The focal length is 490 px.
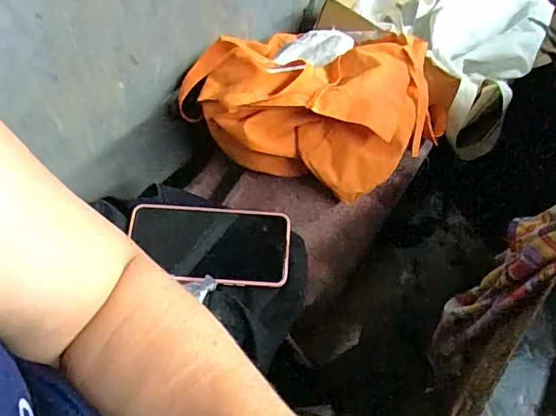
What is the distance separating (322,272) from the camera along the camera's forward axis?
1.837 feet

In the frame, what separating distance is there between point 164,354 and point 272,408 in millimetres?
63

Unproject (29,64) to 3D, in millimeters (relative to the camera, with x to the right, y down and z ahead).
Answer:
(-249, -144, 494)

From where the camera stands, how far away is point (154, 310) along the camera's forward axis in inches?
10.81

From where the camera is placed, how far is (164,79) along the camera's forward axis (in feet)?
2.088

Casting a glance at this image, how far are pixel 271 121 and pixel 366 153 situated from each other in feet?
0.350

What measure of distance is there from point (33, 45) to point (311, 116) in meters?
0.284

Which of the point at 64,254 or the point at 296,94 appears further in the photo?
the point at 296,94

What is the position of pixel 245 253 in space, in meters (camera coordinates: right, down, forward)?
(-0.033, 0.046, 0.496)

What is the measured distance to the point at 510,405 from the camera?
29.2cm

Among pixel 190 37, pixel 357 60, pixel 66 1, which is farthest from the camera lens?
pixel 190 37

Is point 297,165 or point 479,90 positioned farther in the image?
point 479,90

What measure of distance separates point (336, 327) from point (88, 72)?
1.322ft

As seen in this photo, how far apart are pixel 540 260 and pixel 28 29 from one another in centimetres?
49.2

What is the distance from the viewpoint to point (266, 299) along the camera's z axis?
0.505 m

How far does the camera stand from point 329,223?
582 millimetres

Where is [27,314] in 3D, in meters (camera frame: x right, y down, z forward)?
(-0.119, 0.051, 0.235)

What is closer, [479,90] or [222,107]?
[222,107]

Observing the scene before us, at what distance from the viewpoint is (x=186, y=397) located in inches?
9.41

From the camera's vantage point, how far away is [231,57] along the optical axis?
62.4 cm

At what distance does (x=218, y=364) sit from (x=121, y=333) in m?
0.058

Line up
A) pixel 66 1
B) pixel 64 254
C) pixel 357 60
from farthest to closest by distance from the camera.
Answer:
pixel 357 60 → pixel 66 1 → pixel 64 254

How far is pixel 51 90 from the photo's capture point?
0.527 m
